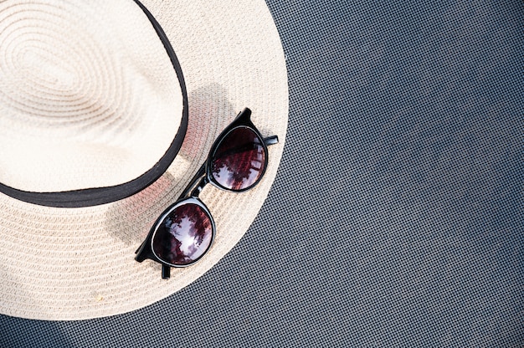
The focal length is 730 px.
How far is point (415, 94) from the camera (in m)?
0.735
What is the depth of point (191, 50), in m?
0.579
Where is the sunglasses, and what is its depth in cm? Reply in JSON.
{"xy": [190, 212], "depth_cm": 56.8}
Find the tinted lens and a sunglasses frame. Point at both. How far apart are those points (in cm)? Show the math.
Tinted lens: at (183, 235), depth ≈ 57.3 cm
Sunglasses frame: at (197, 190), depth ≈ 57.1 cm
Offset across the image ≈ 3.7 cm
Depth offset = 57.3 − 57.1 = 0.2 cm
Distance = √(offset across the image² + depth offset²) = √(3.7² + 0.2²) = 3.7 cm
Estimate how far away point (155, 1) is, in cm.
57.4
